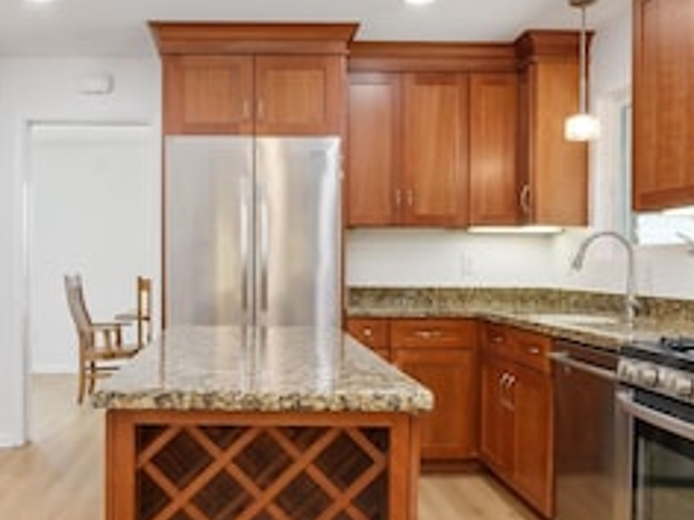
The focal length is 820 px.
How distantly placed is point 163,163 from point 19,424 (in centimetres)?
198

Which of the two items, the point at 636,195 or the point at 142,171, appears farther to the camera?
the point at 142,171

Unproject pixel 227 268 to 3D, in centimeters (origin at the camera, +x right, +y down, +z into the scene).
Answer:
(-66, 5, 437)

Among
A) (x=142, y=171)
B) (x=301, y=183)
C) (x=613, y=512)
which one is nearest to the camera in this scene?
(x=613, y=512)

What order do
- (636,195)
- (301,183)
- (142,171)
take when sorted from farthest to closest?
(142,171) > (301,183) > (636,195)

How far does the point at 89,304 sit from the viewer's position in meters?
8.31

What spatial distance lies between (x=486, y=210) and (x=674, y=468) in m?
2.70

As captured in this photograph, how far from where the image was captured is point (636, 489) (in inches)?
106

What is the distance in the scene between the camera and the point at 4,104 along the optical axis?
196 inches

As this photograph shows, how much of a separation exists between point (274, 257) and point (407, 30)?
1511 mm

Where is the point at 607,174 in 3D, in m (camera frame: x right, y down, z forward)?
(1.43, -0.48, 4.81)

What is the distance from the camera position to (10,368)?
16.1 feet

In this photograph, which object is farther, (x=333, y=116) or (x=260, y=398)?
(x=333, y=116)

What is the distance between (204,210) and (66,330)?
444 cm

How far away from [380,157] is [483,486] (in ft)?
6.45

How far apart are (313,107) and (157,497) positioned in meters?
3.00

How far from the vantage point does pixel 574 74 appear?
193 inches

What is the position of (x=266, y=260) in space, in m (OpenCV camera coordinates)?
(-0.46, 0.00, 4.41)

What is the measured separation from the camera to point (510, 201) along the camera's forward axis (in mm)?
5050

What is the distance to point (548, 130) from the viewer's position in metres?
4.90

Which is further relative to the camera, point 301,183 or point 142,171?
point 142,171

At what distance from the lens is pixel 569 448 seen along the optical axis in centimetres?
342

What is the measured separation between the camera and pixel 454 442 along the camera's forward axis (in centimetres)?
465
